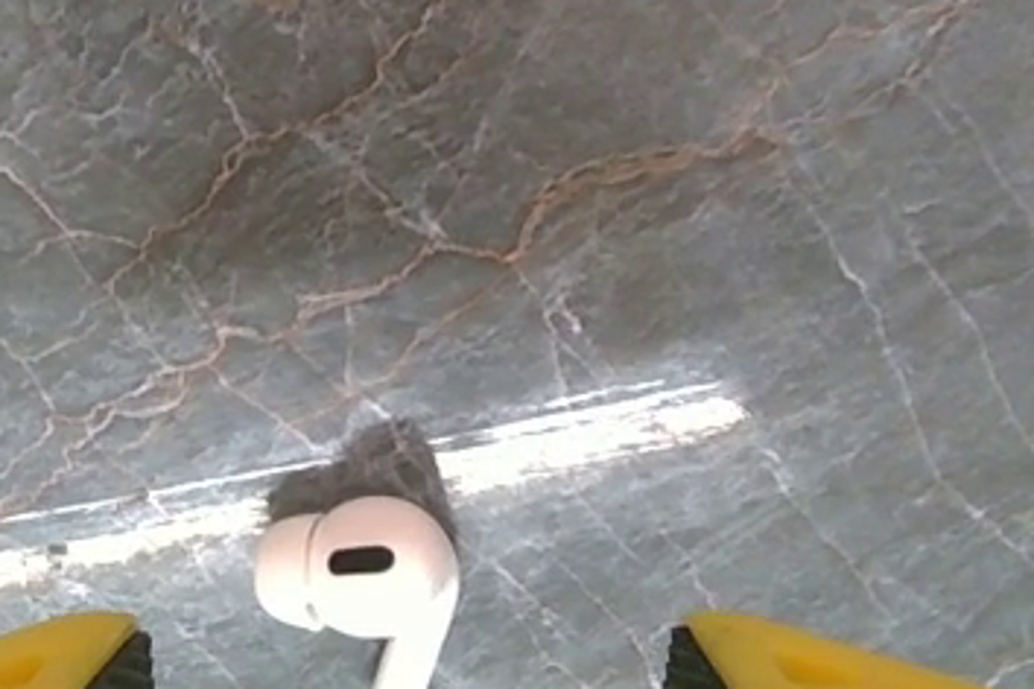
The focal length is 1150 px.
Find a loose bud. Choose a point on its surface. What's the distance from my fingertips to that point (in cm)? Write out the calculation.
Where the fingertips would meet: at (407, 662), depth ≈ 9.3 cm
Loose bud: at (357, 588), depth ≈ 12.5 cm
Ahead = object depth - fingertip depth = 12.5 - 9.3 = 3.2 cm
Right of the fingertips ≈ -0.5 cm
Down from the fingertips ≈ 0.4 cm
Total distance = √(ahead² + right² + down²) = √(3.2² + (-0.5)² + 0.4²) = 3.3 cm
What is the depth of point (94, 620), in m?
0.085
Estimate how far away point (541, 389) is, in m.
0.131
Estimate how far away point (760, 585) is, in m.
0.138
